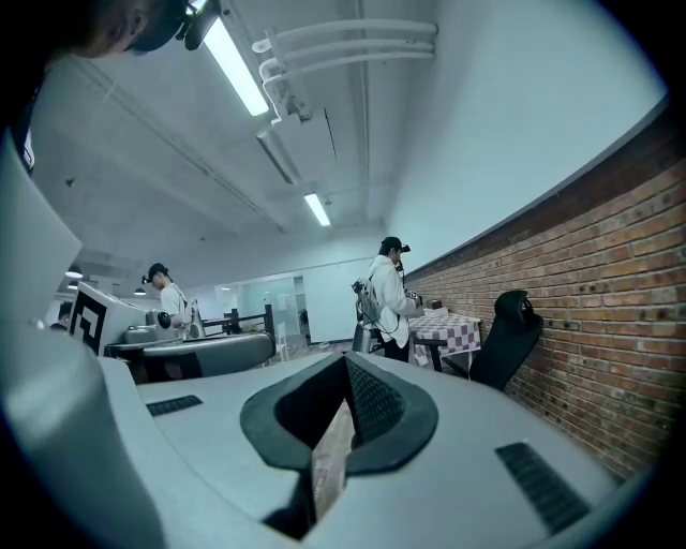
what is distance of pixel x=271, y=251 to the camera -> 4415 mm
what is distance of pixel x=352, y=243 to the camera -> 4246 mm
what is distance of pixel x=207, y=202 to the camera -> 2621 mm
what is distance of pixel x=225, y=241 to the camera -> 4444 mm
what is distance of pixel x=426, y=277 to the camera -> 2414 mm
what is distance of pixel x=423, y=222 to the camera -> 1852 mm
